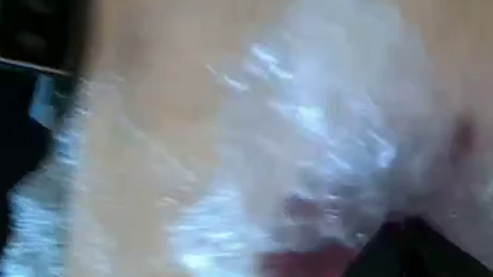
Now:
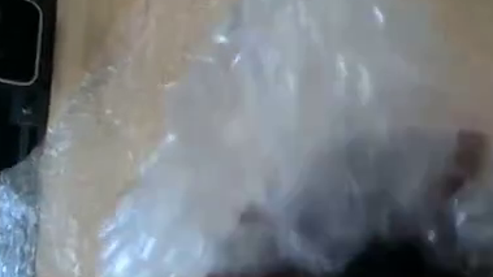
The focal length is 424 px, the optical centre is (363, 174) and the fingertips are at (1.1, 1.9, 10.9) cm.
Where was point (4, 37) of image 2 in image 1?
[40, 27]
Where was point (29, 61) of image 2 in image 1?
[59, 49]
